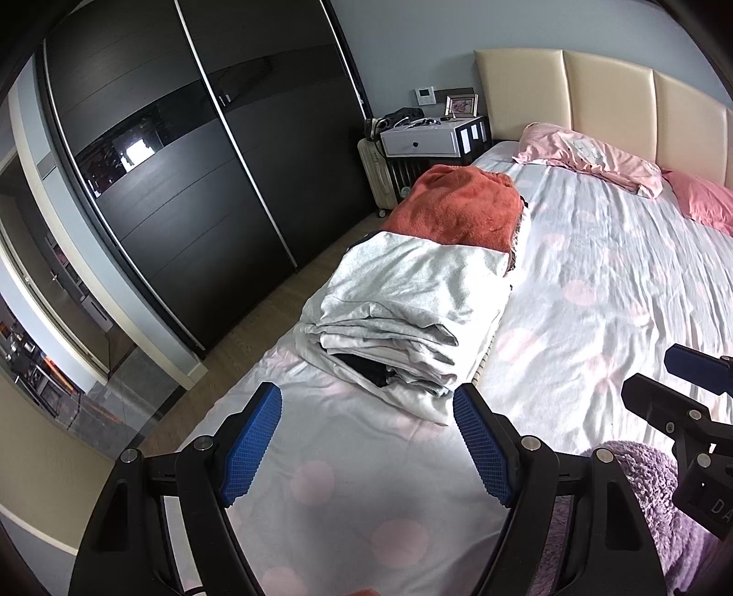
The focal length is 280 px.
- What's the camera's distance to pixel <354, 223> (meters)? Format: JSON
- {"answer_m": 1.83}
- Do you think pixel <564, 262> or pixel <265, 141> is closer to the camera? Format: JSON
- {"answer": "pixel <564, 262>"}
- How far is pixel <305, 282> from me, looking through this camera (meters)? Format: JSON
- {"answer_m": 1.56}
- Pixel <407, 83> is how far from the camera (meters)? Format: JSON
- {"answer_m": 1.31}
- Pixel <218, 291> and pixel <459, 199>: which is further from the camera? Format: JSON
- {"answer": "pixel <218, 291>"}
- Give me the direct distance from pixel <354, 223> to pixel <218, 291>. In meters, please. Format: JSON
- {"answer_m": 0.98}
